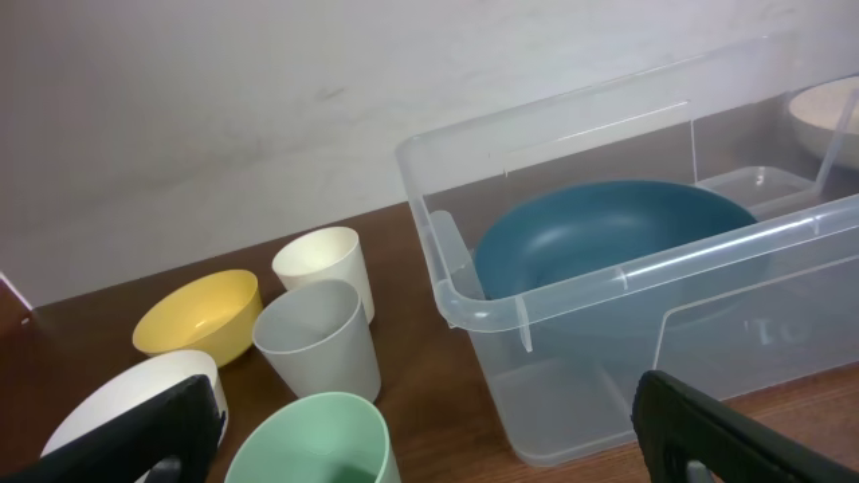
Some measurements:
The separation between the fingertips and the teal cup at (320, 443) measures 17cm.
